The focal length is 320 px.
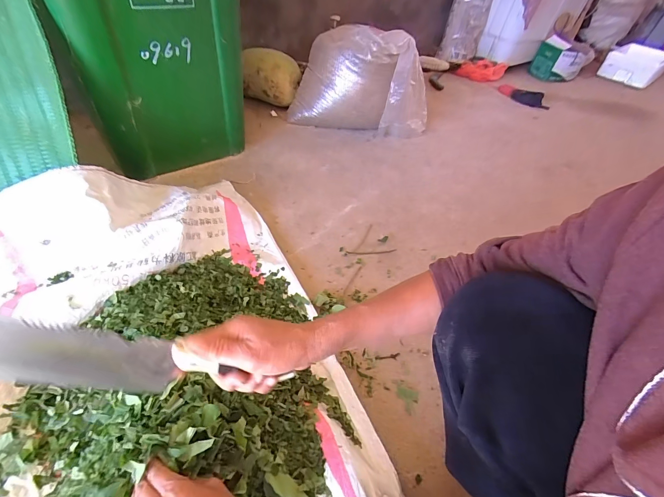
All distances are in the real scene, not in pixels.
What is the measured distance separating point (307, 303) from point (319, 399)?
190mm

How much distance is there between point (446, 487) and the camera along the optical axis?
481mm

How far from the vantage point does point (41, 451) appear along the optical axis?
0.450 metres

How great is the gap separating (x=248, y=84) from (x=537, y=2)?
1.105 meters

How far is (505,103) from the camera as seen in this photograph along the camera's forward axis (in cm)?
137.2

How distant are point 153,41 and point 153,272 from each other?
50.0cm

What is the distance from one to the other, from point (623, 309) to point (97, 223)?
2.635 ft

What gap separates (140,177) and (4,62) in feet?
1.106

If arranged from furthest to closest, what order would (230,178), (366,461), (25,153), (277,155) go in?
(277,155) > (230,178) > (25,153) > (366,461)

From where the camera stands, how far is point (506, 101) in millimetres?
1380

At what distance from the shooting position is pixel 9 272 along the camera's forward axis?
24.47 inches

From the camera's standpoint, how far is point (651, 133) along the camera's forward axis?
127.7cm

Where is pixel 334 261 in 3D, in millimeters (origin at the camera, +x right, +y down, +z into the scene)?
(7, 32, 781)

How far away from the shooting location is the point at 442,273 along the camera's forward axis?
36.6cm

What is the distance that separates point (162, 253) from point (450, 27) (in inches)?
60.42

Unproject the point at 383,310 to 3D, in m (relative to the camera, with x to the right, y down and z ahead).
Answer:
(0.058, 0.070, 0.354)

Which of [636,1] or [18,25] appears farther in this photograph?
[636,1]

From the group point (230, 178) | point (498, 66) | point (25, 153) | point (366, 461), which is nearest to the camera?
point (366, 461)

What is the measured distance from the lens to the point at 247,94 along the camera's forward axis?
1263 mm

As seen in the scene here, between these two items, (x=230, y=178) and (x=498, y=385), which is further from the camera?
(x=230, y=178)

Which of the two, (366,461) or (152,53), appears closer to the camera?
(366,461)

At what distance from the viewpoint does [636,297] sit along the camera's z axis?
20.1 centimetres

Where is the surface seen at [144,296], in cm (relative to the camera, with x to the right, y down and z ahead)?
(-34.7, 9.0, 58.5)
